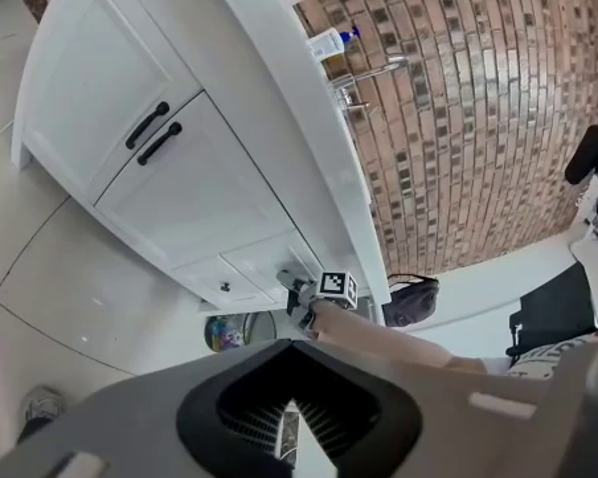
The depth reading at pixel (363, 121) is 74.4 cm.
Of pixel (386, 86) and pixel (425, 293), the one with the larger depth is pixel (425, 293).
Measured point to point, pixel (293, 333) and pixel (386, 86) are 122.2 cm apart.
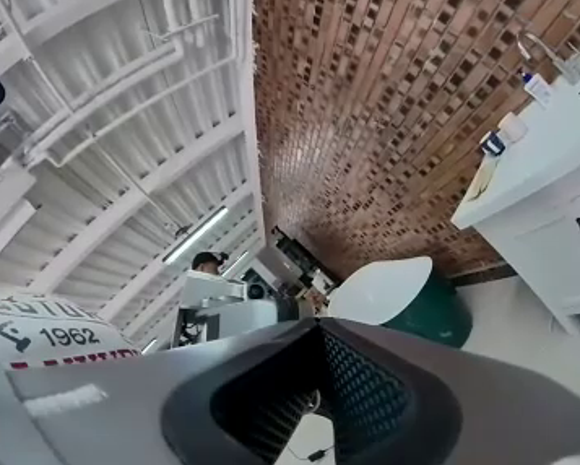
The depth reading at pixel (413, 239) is 204.6 cm.
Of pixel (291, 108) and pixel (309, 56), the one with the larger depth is pixel (291, 108).
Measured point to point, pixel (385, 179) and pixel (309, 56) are 114.8 cm apart.
